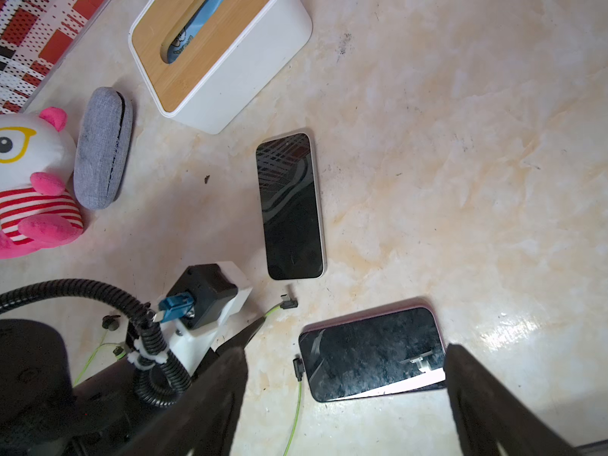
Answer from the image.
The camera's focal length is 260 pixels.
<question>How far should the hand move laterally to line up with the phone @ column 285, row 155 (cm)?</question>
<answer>6.6cm left</answer>
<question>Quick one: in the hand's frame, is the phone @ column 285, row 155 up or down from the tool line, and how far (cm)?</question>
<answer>2.4cm up</answer>
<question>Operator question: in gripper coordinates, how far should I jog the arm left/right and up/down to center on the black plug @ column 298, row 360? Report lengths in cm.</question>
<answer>5.2cm left and 16.8cm down</answer>
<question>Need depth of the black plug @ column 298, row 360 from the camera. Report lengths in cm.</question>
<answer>28.7cm</answer>
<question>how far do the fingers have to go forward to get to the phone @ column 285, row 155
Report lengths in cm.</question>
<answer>22.4cm</answer>
